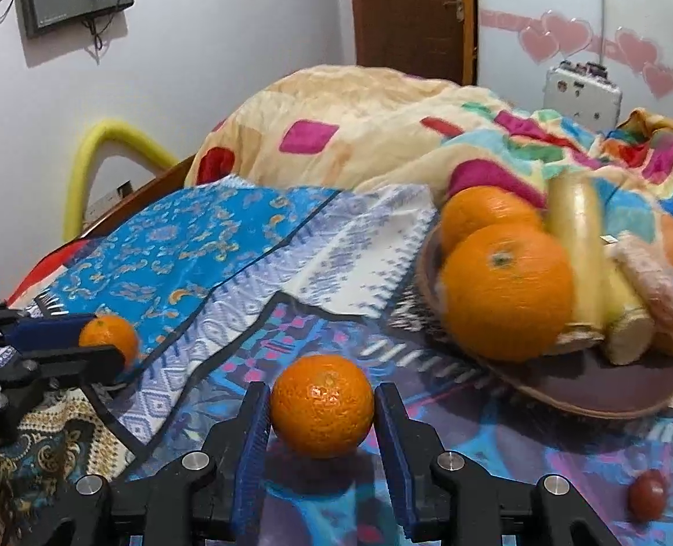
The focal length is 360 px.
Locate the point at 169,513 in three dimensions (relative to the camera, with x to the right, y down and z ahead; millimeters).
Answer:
(-33, 47, 53)

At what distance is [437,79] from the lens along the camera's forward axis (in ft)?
7.362

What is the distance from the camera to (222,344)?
0.187 meters

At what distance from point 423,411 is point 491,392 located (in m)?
0.037

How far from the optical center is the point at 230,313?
207 millimetres

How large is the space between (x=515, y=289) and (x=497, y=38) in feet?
6.596

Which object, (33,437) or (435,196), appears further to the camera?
(435,196)

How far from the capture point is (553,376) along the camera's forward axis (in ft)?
0.494

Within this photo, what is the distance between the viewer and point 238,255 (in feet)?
0.846

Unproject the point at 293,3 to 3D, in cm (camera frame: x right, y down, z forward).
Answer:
(-23.2, -166.8, 173.4)

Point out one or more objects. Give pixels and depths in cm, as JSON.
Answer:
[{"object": "plate", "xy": [597, 390], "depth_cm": 13.9}]

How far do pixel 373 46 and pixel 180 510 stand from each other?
2894 millimetres

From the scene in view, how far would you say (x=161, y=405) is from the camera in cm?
15.7

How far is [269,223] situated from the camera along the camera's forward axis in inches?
11.17

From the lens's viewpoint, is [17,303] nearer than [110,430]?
No

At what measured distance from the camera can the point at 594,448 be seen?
0.404ft

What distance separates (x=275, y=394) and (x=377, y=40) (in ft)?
9.285

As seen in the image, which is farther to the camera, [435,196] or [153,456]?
[435,196]
